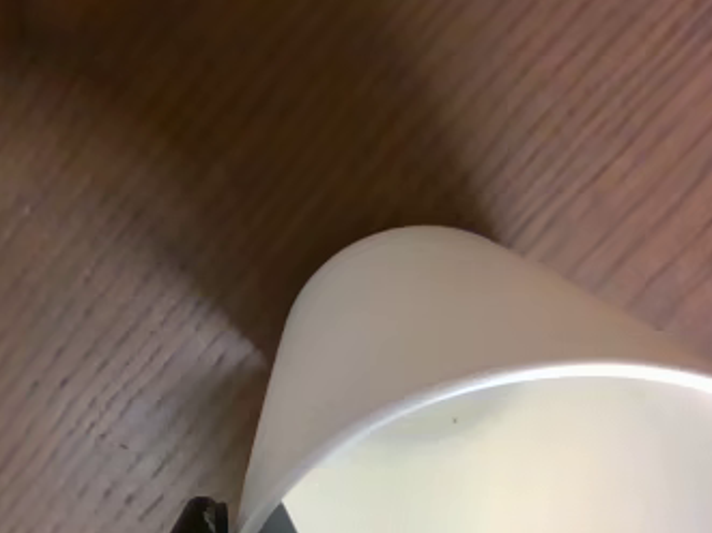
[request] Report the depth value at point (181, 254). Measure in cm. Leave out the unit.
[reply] 14.4
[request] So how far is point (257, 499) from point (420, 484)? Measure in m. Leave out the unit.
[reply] 0.085
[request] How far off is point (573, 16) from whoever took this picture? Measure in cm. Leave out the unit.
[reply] 15.0
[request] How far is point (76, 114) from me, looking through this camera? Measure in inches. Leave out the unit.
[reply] 5.1
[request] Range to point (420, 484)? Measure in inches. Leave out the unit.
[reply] 6.2
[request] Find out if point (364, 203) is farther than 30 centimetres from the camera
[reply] no
